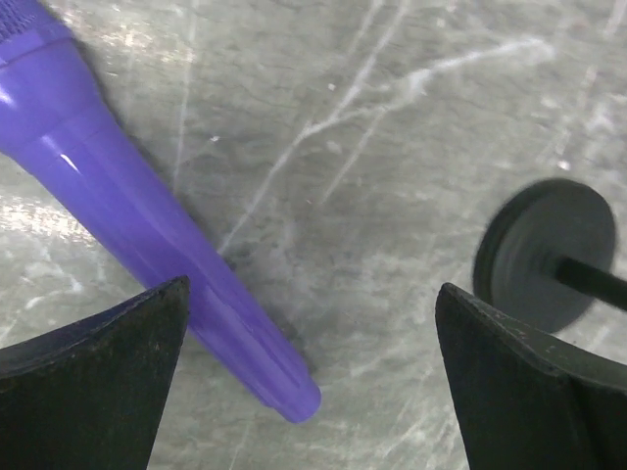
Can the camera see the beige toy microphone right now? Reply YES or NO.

NO

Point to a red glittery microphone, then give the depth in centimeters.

not found

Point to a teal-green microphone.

not visible

